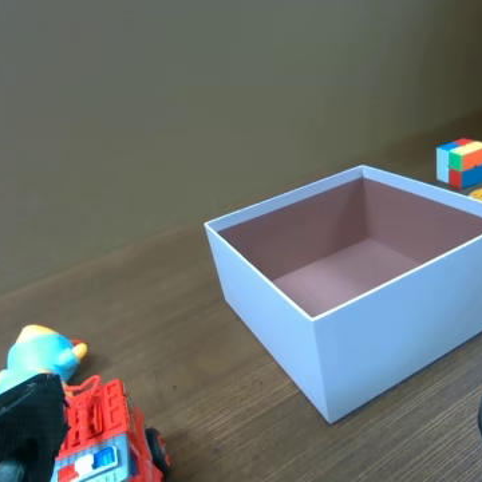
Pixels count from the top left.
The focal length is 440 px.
- To set a sponge in the opposite half of the image from the part of the box seen at (367, 261), should the robot put it in the left or right half?
= left
- Suppose a half-photo thumbnail must include the wheel. Which half, right or left, should it show?
= left
